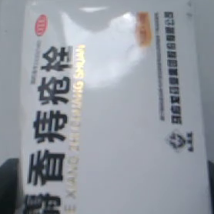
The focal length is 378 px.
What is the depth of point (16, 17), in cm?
21.9
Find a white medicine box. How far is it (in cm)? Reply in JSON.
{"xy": [111, 141], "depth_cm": 9.8}
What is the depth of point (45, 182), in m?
0.095
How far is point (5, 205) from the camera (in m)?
0.089
